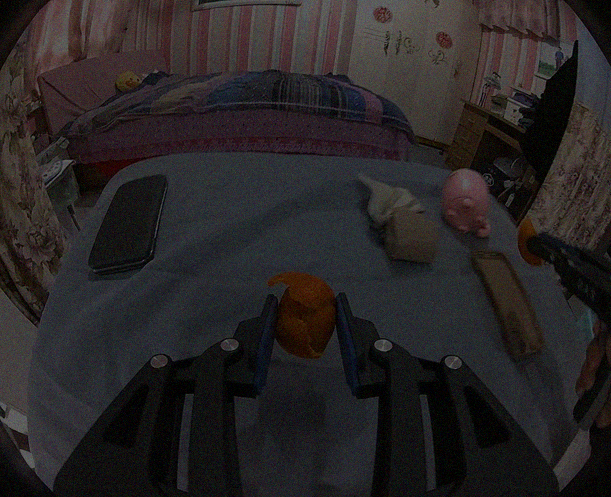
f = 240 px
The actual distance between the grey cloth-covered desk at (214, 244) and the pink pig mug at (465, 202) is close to 299 mm.
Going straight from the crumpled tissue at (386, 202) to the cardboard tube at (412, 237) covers 58 mm.
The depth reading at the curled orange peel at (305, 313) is 104 mm.
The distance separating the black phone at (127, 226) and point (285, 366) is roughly 213 mm.
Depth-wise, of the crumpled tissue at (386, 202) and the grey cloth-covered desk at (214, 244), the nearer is the grey cloth-covered desk.
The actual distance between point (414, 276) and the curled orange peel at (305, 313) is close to 155 mm.
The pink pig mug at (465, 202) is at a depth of 251 mm.
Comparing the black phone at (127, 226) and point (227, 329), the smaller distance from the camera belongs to point (227, 329).
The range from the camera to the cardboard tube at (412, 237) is 216 mm.
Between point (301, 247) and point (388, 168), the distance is 237 mm.
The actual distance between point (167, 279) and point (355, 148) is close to 1100 mm.
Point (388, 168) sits 365 mm from the camera.
